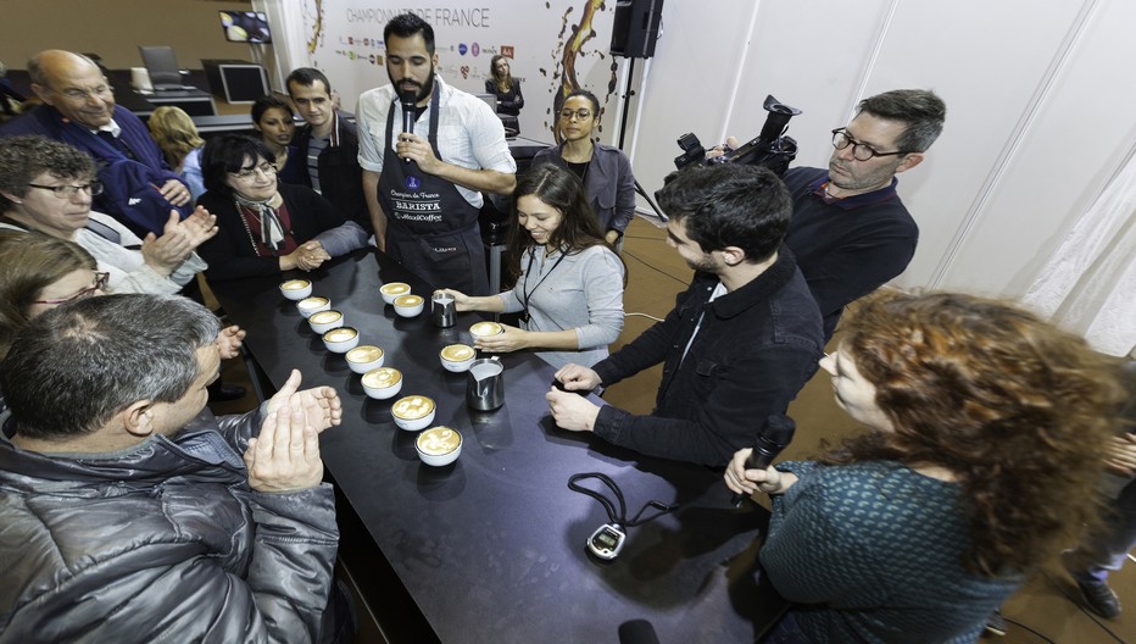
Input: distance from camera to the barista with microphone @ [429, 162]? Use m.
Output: about 1.521 metres
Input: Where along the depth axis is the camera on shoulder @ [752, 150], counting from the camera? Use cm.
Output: about 147.2 centimetres
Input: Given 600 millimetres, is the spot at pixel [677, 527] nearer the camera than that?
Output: no
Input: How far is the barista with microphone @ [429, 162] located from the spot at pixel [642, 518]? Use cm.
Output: about 115.0 centimetres
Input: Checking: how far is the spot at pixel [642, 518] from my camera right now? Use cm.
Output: about 78.9 centimetres
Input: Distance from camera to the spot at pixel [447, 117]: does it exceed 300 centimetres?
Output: no
